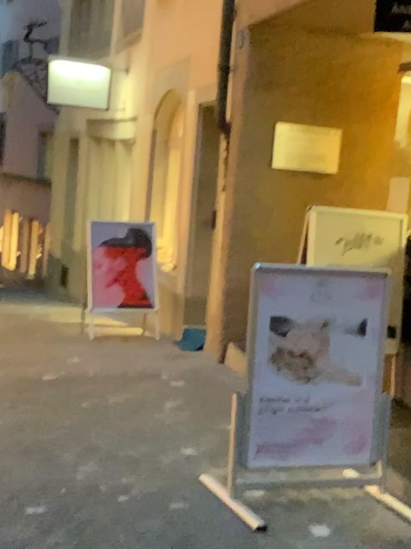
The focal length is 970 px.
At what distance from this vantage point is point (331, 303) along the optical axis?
4135mm

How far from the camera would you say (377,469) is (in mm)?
4464

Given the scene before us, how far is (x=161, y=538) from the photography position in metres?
3.62

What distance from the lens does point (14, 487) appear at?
4086 mm
